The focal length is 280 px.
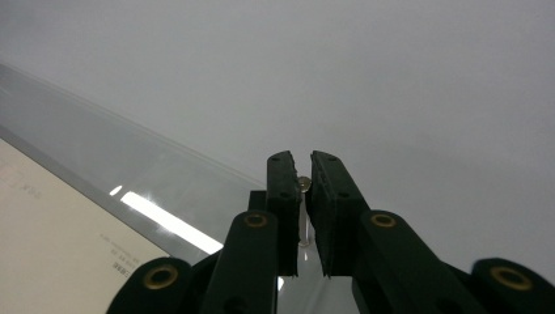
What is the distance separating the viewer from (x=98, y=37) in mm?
223

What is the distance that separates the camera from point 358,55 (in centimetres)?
18.0

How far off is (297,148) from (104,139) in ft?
0.42

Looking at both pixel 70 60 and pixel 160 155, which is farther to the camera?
pixel 70 60

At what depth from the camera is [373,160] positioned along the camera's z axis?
0.15 metres

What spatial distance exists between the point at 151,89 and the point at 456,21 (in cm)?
20.5

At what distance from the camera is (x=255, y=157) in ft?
0.54

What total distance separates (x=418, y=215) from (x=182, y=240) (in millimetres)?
124

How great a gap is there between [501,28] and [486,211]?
11.6cm

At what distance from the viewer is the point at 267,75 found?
0.18 metres

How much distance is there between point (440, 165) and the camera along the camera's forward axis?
148mm

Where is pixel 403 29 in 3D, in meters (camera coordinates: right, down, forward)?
(0.082, -0.083, 0.182)

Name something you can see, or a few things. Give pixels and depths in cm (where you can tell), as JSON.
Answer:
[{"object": "matching peg", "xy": [304, 183]}, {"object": "plate", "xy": [132, 172], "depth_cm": 17.4}]

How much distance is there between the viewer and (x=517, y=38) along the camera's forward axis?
0.17 metres

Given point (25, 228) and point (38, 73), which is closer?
point (25, 228)

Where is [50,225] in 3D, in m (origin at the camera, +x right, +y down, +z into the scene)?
(-0.136, 0.041, 0.170)

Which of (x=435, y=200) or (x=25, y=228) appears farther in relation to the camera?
(x=25, y=228)

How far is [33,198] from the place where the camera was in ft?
0.59
